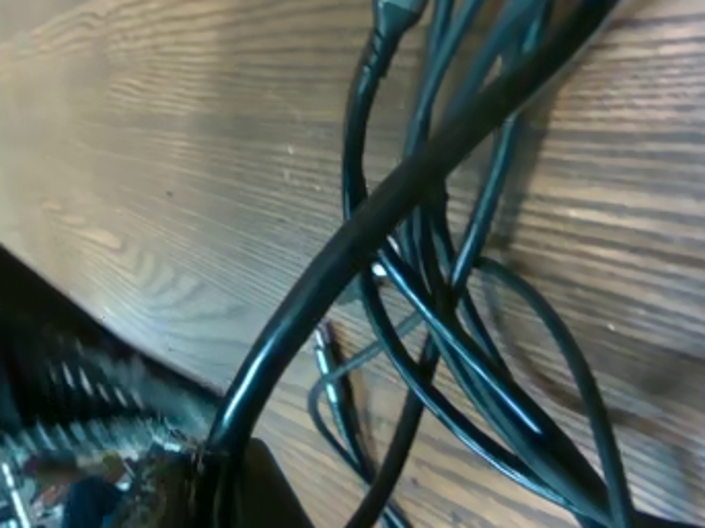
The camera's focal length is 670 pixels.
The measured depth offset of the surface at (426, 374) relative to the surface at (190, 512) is 12.2 cm.
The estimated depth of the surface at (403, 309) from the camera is 20.4 cm.
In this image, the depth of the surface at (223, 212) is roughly 30.4 cm.
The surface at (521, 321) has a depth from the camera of 18.1 cm.
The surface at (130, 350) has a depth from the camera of 14.8 cm.
